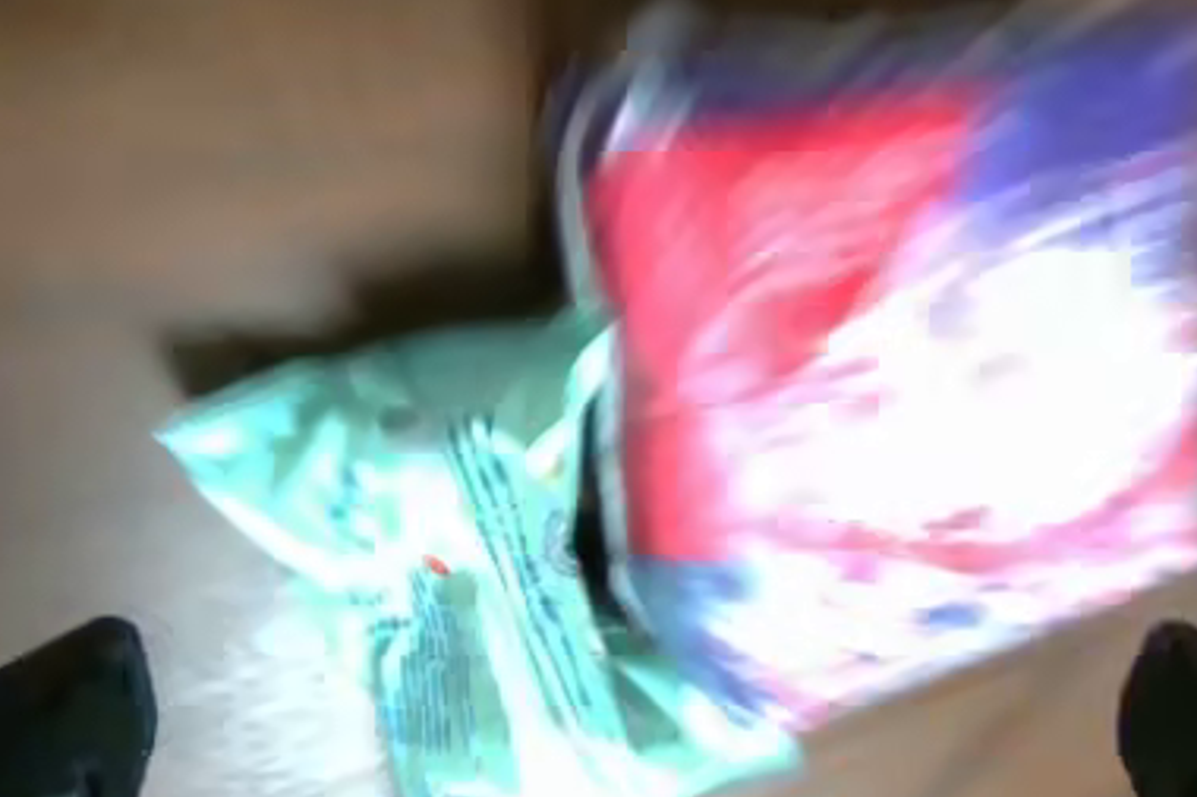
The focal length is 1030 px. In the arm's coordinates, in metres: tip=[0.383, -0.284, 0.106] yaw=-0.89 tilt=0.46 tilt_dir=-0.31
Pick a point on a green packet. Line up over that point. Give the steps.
Green packet: pixel (385, 458)
Where the gripper would land: (431, 417)
Gap right in the image ≈ -0.007 m
Gap up in the image ≈ -0.007 m
Image right, in the arm's axes = (cos(yaw), sin(yaw)) = (cos(-0.89), sin(-0.89)) = (0.629, -0.777)
Image up, in the arm's axes = (-sin(yaw), cos(yaw)) = (0.777, 0.629)
Move = gap right × image right + gap up × image up = -0.007 × (0.629, -0.777) + (-0.007) × (0.777, 0.629) = (-0.010, 0.001) m
New position = tip + move = (0.383, -0.284) + (-0.010, 0.001) = (0.373, -0.283) m
Length of the move = √((-0.010)² + 0.001²) = 0.010 m
Lined up to begin with (within 0.02 m)? 0.010 < 0.02, so yes
